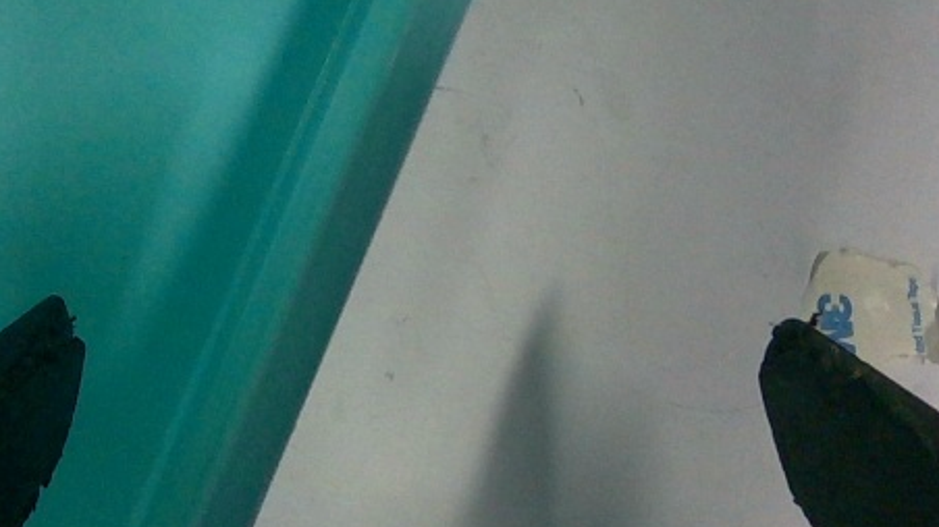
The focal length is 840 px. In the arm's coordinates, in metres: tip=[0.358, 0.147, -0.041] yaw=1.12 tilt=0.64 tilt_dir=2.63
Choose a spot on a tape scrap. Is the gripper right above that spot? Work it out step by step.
Tape scrap: pixel (892, 312)
Going straight down, the gripper lands at: (385, 299)
Offset right in the picture ~ 0.101 m
Offset up in the picture ~ -0.001 m
Picture right, in the arm's axes = (cos(yaw), sin(yaw)) = (cos(1.12), sin(1.12)) = (0.436, 0.900)
Picture up, in the arm's axes = (-sin(yaw), cos(yaw)) = (-0.900, 0.436)
Move = offset right * picture right + offset up * picture up = 0.101 * (0.436, 0.900) + (-0.001) * (-0.900, 0.436) = (0.045, 0.090) m
New position = tip + move = (0.358, 0.147) + (0.045, 0.090) = (0.403, 0.237) m
Distance to move = sqrt(0.045**2 + 0.090**2) = 0.101 m
Lined up (within 0.02 m)? 0.101 >= 0.02, so no
